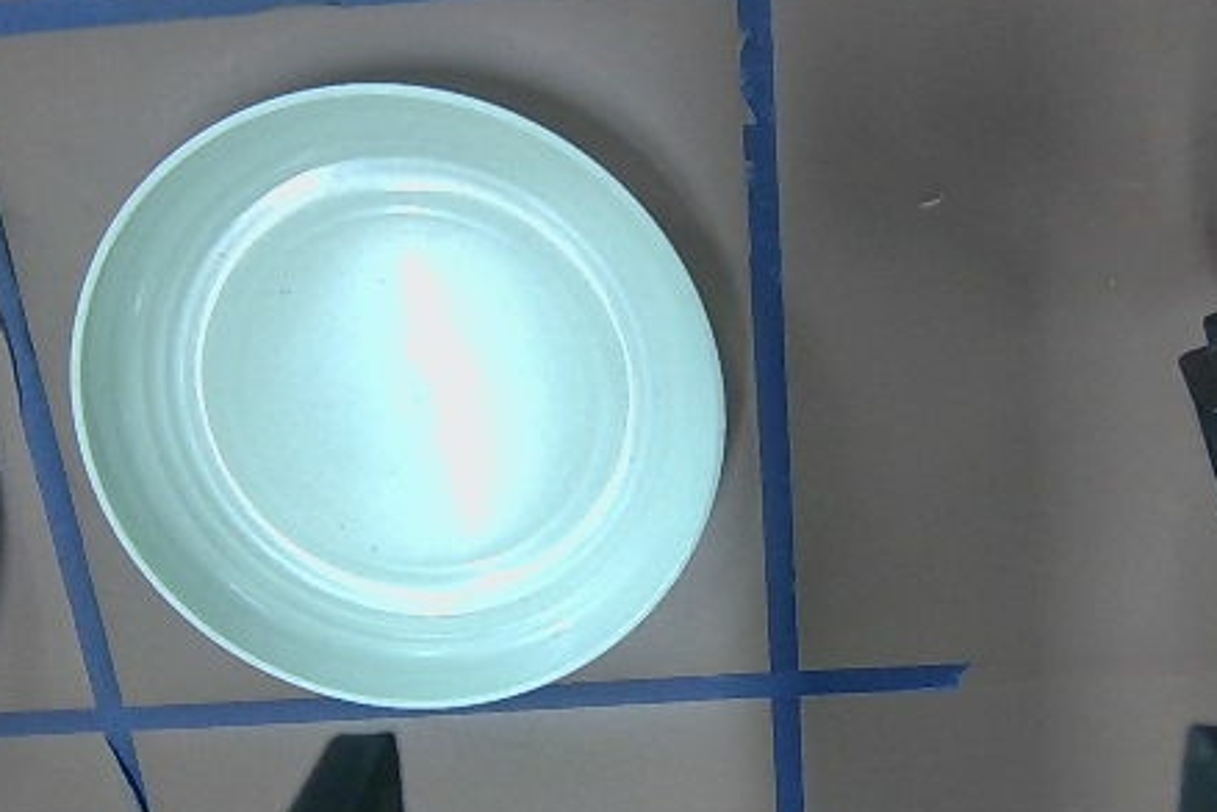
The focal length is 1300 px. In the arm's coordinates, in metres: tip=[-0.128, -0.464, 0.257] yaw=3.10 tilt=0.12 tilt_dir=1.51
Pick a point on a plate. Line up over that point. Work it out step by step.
Plate: at (400, 381)
Going straight down, the gripper lands at: (752, 306)
Offset right in the picture: about -0.110 m
Offset up in the picture: about -0.021 m
Picture right, in the arm's axes = (cos(yaw), sin(yaw)) = (cos(3.10), sin(3.10)) = (-0.999, 0.042)
Picture up, in the arm's axes = (-sin(yaw), cos(yaw)) = (-0.042, -0.999)
Move = offset right * picture right + offset up * picture up = -0.110 * (-0.999, 0.042) + (-0.021) * (-0.042, -0.999) = (0.111, 0.016) m
Goal = tip + move = (-0.128, -0.464) + (0.111, 0.016) = (-0.017, -0.448) m
Length of the move = sqrt(0.111^2 + 0.016^2) = 0.112 m
Lined up before moving (within 0.02 m)? 0.112 >= 0.02, so no
